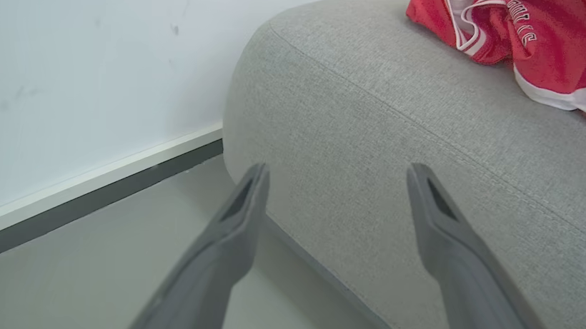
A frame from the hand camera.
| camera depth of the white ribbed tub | No white ribbed tub in view. |
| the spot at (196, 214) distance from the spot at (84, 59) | 10.5in. |
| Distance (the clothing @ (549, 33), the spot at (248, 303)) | 18.3in. |
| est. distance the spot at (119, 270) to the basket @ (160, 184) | Not in the image. |
